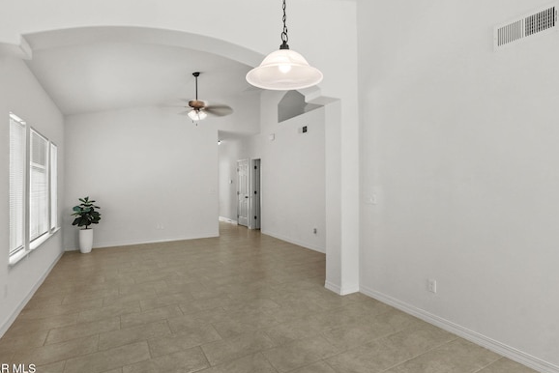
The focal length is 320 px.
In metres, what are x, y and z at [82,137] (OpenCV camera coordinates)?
(-4.35, -1.08, 7.06)

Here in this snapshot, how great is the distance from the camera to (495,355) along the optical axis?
8.49 feet

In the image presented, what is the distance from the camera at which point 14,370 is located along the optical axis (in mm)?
2437

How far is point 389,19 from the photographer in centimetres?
357

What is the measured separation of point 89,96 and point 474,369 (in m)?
6.68

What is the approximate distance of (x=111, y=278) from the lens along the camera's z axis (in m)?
4.83

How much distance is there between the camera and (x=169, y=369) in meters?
2.42

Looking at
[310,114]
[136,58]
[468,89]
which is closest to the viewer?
[468,89]

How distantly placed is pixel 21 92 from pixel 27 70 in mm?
490

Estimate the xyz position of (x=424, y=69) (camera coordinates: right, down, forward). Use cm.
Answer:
(144, -117, 319)

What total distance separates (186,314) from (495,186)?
3192 mm

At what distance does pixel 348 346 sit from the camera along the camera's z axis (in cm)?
273

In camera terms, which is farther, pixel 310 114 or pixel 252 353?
pixel 310 114

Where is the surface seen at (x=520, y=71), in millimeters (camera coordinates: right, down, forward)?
(1838, -874, 2446)

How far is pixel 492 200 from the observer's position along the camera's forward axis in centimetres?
264

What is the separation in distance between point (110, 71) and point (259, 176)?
530 centimetres

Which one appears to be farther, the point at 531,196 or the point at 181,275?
the point at 181,275

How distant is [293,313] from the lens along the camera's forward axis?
3.42 m

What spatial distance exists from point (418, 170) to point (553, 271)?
135 cm

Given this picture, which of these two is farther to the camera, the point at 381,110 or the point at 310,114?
the point at 310,114

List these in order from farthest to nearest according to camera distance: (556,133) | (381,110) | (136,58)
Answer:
(136,58), (381,110), (556,133)

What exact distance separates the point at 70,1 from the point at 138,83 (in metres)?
3.02

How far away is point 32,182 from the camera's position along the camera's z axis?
14.5 feet
